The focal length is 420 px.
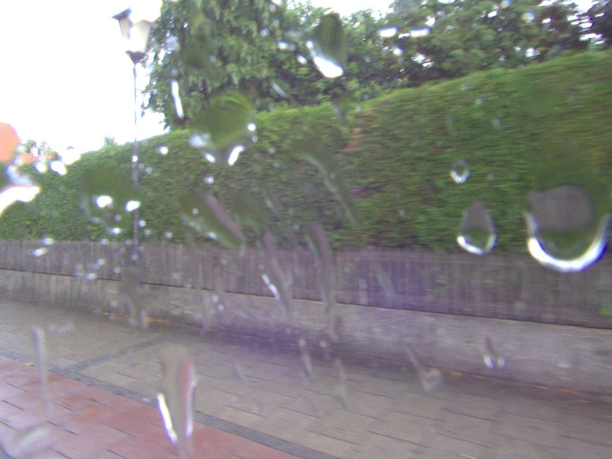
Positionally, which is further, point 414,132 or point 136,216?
point 136,216

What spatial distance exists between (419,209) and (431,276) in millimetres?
612

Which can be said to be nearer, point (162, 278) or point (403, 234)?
point (403, 234)

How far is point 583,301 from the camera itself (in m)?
3.31

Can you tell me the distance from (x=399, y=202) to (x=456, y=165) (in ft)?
1.94

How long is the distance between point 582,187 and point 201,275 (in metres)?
4.24

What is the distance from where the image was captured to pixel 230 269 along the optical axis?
5.24m

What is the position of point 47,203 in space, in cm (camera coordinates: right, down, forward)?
(-467, -46, 757)

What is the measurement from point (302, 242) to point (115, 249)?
3.48 meters

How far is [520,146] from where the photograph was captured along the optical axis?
3.41m

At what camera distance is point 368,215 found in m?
4.17

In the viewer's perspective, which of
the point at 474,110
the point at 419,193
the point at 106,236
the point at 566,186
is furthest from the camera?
the point at 106,236

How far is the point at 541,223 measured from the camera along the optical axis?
338 cm

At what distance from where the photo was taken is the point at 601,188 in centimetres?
315

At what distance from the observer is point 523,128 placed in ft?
11.2

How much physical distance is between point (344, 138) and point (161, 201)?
9.39ft

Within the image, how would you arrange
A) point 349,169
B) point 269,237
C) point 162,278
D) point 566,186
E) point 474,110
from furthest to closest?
1. point 162,278
2. point 269,237
3. point 349,169
4. point 474,110
5. point 566,186

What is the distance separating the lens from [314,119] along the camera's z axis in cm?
455

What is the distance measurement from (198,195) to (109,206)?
2107 millimetres

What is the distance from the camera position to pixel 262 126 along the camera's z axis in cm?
490

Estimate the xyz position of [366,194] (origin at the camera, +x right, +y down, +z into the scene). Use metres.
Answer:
(0.60, -0.34, 4.25)

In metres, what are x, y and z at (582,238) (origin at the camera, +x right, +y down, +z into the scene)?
(2.12, 0.07, 3.25)

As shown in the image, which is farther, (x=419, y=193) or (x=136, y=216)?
(x=136, y=216)
